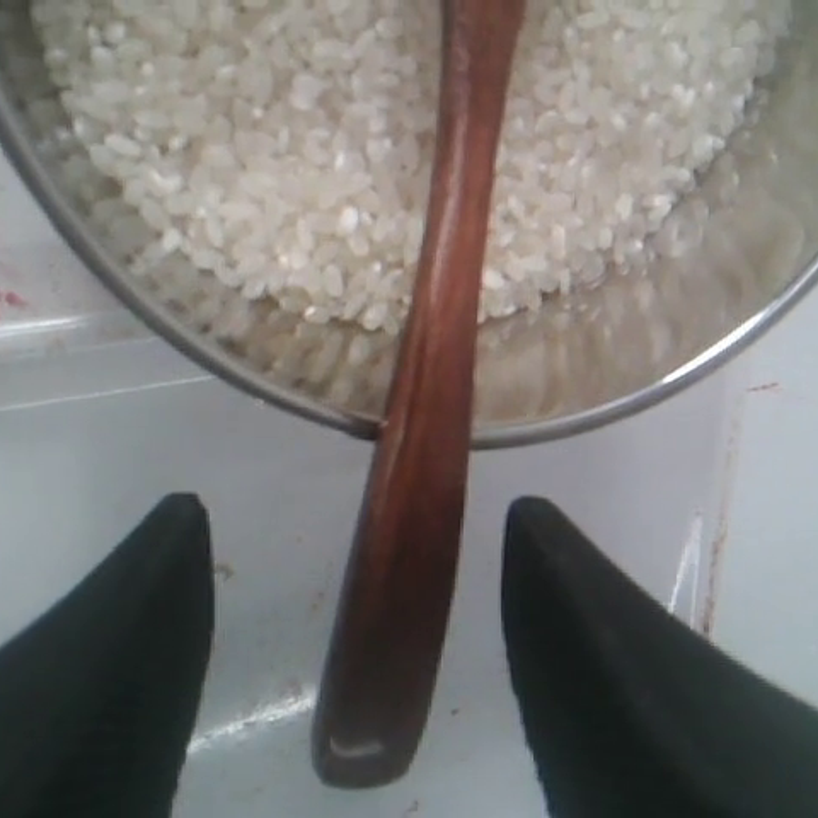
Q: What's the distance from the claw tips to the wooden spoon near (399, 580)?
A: I'd put it at 0.6 centimeters.
